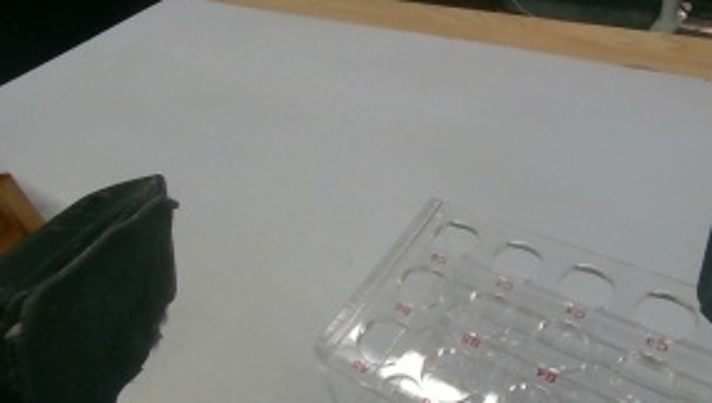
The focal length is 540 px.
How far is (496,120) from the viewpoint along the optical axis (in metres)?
0.365

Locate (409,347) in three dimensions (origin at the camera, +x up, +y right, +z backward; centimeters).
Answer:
(-4.5, 1.7, -17.1)

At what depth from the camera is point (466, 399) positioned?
6.15 inches

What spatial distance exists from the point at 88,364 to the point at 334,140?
32.2cm

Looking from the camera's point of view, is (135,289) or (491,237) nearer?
(135,289)

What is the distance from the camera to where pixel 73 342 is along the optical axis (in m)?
0.066

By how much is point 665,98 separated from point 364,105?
0.691 feet

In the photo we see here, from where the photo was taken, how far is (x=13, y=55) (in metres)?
1.020

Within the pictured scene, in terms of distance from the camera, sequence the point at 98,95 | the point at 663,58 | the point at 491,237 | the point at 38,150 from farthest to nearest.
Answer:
the point at 98,95 > the point at 38,150 > the point at 663,58 > the point at 491,237

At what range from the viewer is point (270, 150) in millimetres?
389

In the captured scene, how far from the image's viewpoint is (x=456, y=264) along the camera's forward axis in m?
0.191

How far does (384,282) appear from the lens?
0.622ft

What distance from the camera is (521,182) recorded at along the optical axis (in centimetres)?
31.7

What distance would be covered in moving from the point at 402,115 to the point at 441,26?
182 millimetres

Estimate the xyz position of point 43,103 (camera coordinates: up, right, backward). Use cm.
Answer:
(9.2, -29.0, -50.8)

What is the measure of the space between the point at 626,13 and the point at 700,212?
1.675 m

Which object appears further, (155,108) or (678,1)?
(678,1)

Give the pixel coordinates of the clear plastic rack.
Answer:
[551,366]
